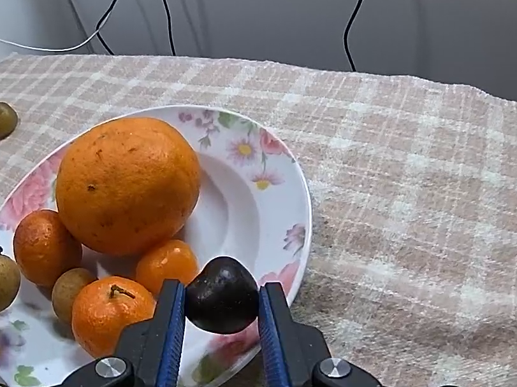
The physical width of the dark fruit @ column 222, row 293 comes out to 2.3 cm.
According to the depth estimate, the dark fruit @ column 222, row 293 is 11.7 cm from the camera.
